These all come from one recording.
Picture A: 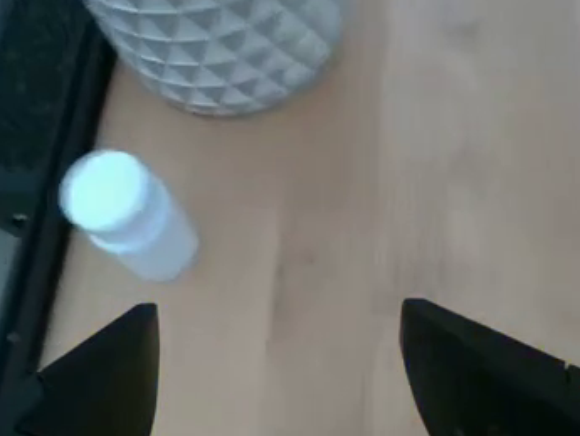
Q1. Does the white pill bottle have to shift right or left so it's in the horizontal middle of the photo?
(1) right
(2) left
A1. (1) right

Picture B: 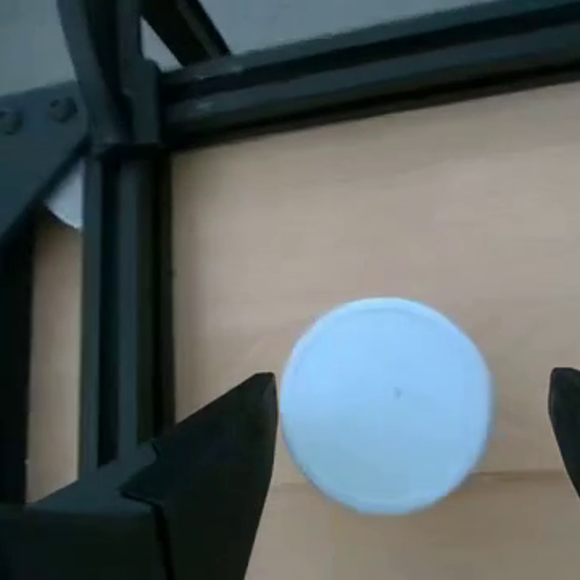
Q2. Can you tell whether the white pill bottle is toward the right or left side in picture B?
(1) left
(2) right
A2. (2) right

